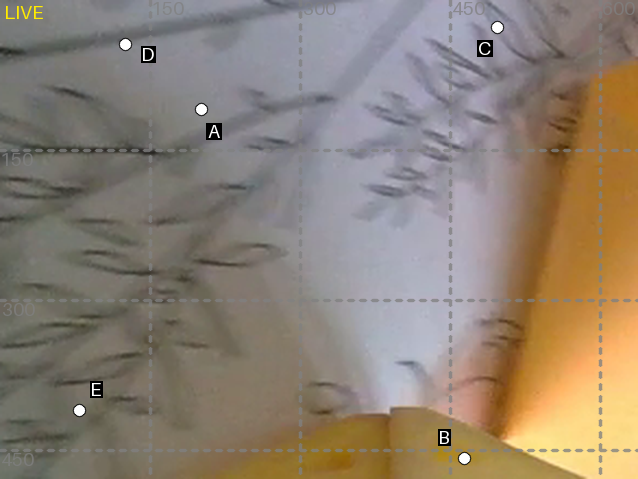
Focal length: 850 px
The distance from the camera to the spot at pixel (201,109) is 7 cm.
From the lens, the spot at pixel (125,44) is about 7 cm away.
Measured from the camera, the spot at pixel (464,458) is 8 cm away.
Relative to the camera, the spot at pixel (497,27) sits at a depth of 9 cm.
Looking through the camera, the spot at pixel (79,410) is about 8 cm away.
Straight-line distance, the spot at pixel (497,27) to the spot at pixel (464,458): 5 cm.
